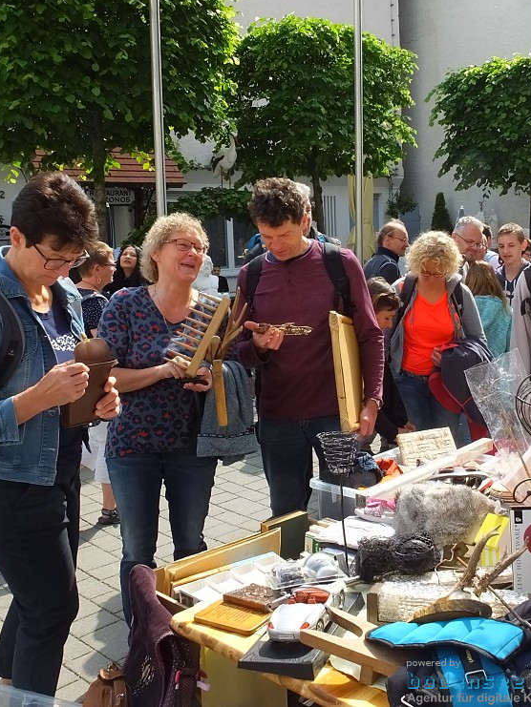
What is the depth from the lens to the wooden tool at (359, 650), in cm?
187.1
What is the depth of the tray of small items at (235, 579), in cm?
243.2
